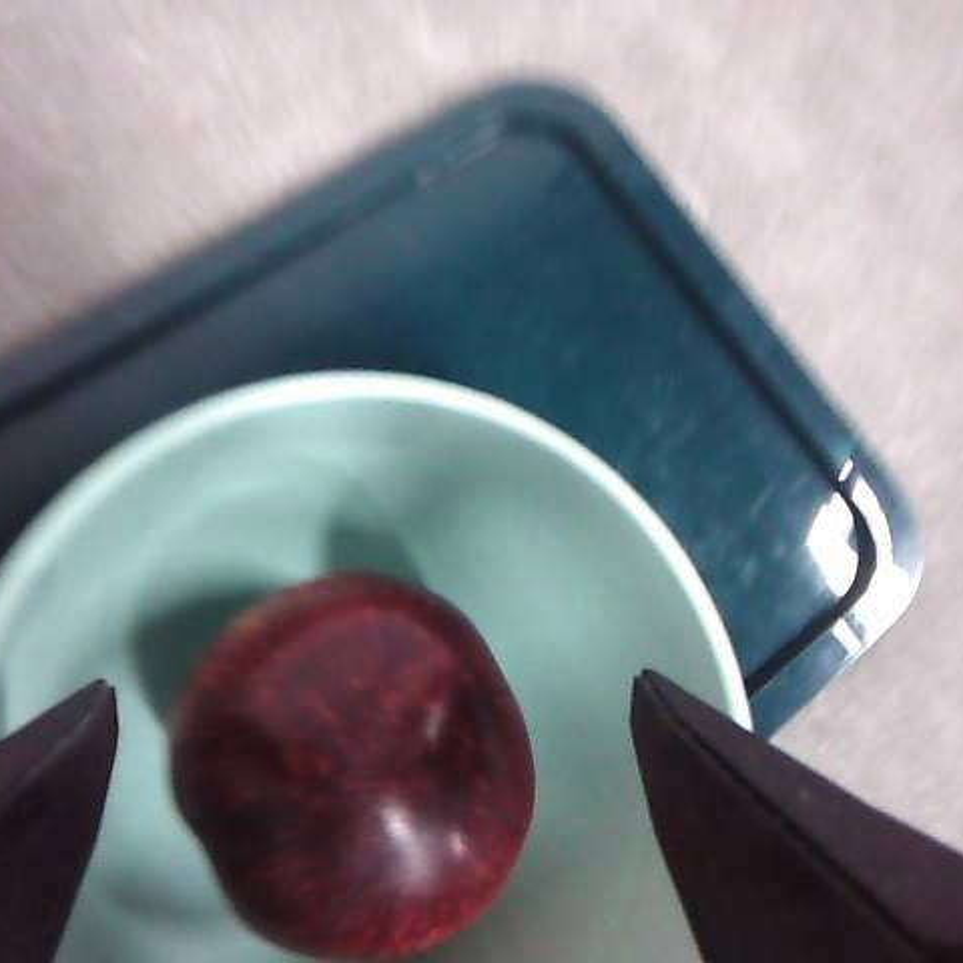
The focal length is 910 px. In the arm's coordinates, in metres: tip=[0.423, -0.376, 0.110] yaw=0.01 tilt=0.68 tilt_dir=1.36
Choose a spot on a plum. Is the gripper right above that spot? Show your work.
Plum: pixel (358, 759)
Going straight down, the gripper lands at: (370, 707)
Offset right in the image ≈ -0.002 m
Offset up in the image ≈ -0.007 m
Image right, in the arm's axes = (cos(yaw), sin(yaw)) = (cos(0.01), sin(0.01)) = (1.000, 0.010)
Image up, in the arm's axes = (-sin(yaw), cos(yaw)) = (-0.010, 1.000)
Move = offset right × image right + offset up × image up = -0.002 × (1.000, 0.010) + (-0.007) × (-0.010, 1.000) = (-0.002, -0.007) m
New position = tip + move = (0.423, -0.376) + (-0.002, -0.007) = (0.421, -0.383) m
Length of the move = √((-0.002)² + (-0.007)²) = 0.007 m
Lined up (within 0.02 m)? 0.007 < 0.02, so yes
